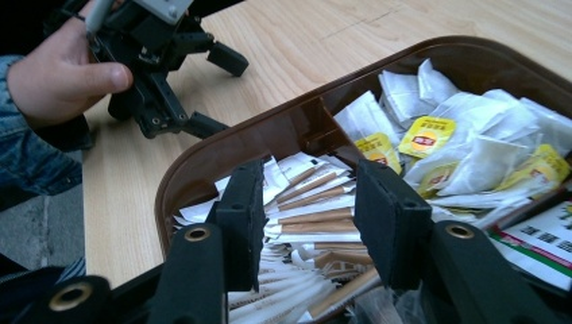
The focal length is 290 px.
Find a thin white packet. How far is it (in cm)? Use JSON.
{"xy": [437, 89], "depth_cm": 21.2}
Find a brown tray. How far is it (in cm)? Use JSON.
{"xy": [483, 66], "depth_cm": 20.9}
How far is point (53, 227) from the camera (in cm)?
107.8
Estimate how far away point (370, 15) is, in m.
0.350
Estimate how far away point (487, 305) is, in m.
0.049
